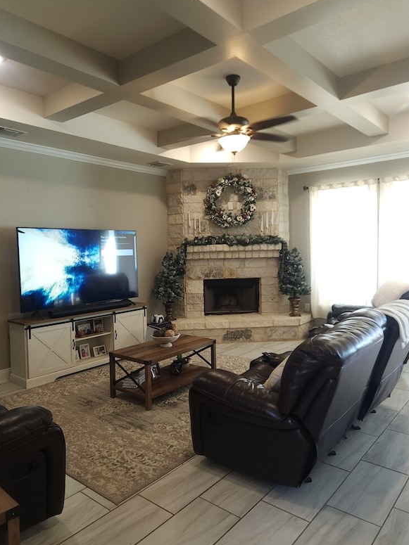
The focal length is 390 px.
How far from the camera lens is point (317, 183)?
6395 mm

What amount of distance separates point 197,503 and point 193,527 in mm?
201

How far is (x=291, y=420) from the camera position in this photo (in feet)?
7.37

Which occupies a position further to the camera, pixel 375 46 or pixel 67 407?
pixel 67 407

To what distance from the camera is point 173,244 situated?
6419 millimetres

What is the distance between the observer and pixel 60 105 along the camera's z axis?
3.82 metres

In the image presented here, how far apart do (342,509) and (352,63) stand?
3.44 m

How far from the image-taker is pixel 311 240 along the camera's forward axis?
253 inches

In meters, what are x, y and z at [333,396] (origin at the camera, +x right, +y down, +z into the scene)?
(0.71, 0.68, 2.17)

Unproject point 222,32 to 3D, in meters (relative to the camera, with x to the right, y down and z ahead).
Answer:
(0.11, -1.50, 2.43)

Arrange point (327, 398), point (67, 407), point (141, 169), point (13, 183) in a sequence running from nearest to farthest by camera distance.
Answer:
point (327, 398) < point (67, 407) < point (13, 183) < point (141, 169)

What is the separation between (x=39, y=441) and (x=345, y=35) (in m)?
3.43

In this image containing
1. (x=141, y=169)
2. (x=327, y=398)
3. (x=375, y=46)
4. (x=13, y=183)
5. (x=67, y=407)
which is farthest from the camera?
(x=141, y=169)

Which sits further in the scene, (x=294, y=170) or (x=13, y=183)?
(x=294, y=170)

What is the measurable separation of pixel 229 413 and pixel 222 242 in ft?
12.9

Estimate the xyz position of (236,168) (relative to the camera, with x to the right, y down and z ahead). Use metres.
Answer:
(0.50, -1.65, 6.20)

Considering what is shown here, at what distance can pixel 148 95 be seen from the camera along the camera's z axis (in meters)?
3.51

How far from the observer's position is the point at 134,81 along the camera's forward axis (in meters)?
3.12

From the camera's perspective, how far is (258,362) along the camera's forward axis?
370 cm

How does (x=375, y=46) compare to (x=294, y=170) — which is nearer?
(x=375, y=46)

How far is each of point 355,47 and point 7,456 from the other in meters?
3.69

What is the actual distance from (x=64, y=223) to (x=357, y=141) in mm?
4002

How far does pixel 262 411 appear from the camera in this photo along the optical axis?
2319mm
